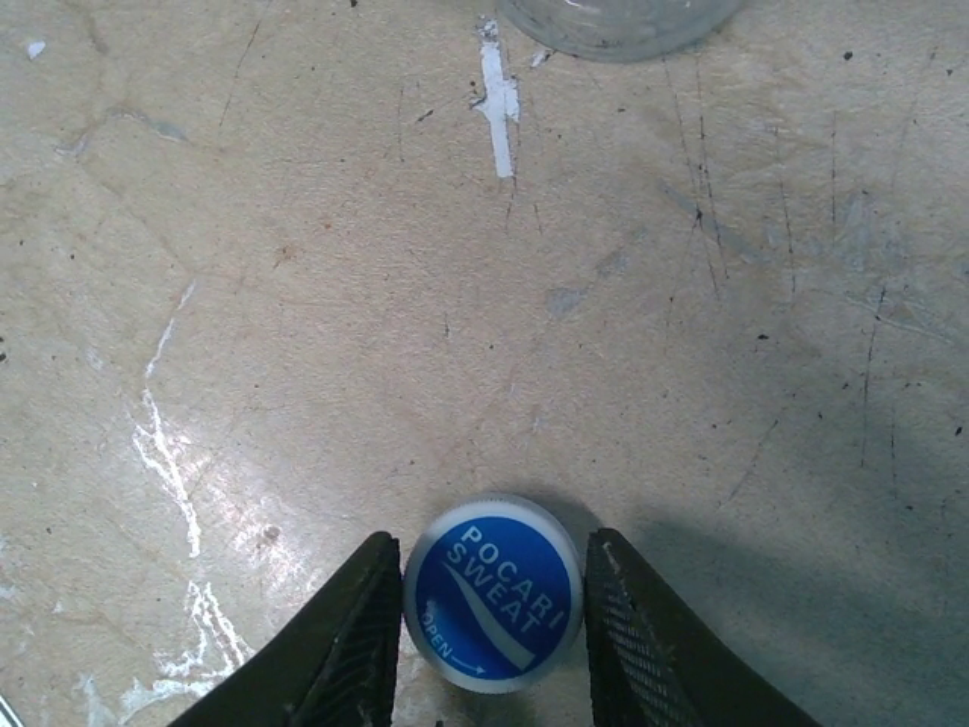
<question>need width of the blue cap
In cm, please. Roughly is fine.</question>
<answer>roughly 3cm</answer>
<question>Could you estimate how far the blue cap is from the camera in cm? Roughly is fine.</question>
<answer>That's 9cm.</answer>
